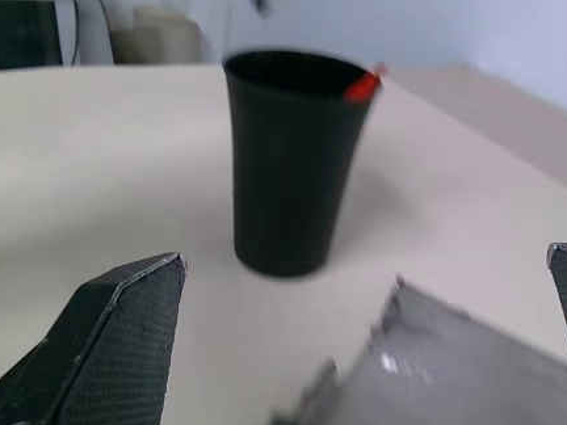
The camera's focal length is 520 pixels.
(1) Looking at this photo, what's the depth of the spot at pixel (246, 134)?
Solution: 263 millimetres
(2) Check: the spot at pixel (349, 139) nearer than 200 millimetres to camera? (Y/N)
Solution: N
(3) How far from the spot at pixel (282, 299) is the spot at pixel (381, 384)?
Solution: 79 millimetres
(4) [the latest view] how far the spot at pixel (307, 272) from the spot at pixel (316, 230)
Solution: 30 millimetres
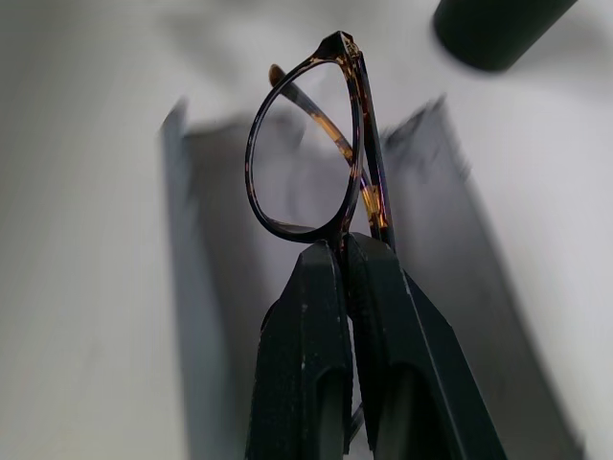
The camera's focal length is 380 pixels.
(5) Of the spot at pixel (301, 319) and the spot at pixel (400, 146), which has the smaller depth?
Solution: the spot at pixel (301, 319)
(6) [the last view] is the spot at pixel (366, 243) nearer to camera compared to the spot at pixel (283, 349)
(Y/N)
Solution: N
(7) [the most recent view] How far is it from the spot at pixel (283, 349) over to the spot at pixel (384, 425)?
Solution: 22 millimetres
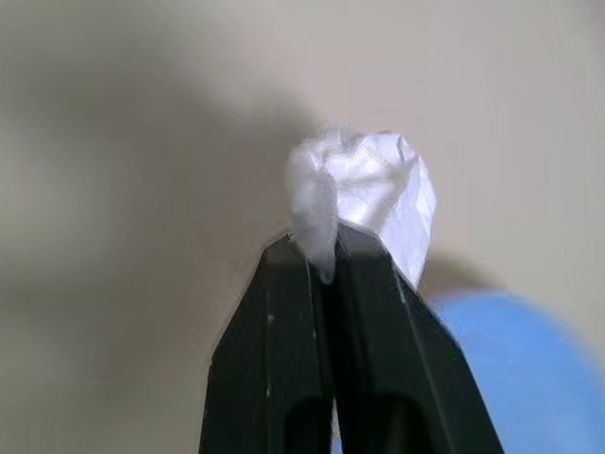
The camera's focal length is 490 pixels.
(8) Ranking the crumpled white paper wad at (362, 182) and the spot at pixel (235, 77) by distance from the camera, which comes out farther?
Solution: the spot at pixel (235, 77)
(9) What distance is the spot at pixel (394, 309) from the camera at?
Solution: 69 millimetres
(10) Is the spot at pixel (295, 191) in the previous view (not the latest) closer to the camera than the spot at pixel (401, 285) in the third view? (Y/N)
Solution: N
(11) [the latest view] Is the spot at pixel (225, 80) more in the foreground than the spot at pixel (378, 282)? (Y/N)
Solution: N
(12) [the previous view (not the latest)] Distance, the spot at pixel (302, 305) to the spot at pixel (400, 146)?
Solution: 148 millimetres
